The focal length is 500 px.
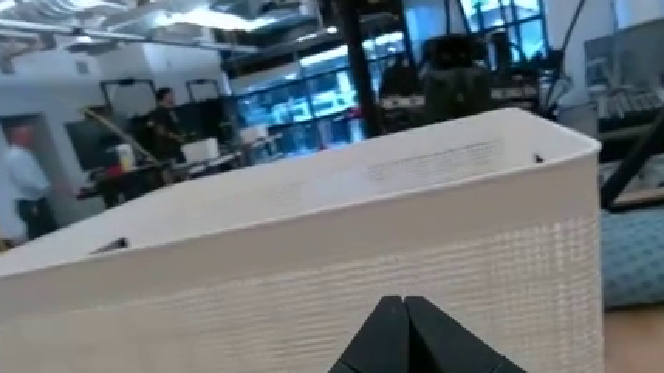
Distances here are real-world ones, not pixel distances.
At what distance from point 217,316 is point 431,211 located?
0.351ft

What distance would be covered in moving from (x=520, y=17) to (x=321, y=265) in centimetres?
414.0

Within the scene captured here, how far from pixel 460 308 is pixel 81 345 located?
0.182 meters

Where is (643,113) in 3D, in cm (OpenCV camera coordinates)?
(62.0, -14.5, 98.0)

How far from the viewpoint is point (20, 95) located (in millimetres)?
4653

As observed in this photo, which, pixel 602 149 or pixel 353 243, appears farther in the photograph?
pixel 602 149

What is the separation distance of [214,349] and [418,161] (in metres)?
0.286

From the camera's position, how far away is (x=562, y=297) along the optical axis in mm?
195

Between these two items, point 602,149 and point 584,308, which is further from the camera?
point 602,149

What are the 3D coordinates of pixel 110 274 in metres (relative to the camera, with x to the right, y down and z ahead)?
(-0.100, 0.040, 0.227)

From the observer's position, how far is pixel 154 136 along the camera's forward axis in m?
4.283

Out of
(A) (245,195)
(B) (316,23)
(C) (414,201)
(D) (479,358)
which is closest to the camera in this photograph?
(D) (479,358)

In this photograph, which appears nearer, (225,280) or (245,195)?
(225,280)

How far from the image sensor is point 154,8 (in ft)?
15.238

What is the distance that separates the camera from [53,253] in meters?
0.341

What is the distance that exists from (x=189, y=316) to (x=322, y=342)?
0.204ft

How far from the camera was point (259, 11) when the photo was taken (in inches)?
191.05

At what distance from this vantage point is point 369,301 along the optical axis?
210mm

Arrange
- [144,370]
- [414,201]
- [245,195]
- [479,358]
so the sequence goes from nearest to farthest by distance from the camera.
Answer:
[479,358], [414,201], [144,370], [245,195]

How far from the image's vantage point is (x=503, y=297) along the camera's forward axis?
0.199 meters

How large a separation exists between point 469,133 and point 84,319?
33.9 centimetres

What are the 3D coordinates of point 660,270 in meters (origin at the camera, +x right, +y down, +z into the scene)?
(0.304, 0.077, 0.445)

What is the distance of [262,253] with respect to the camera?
0.694 feet
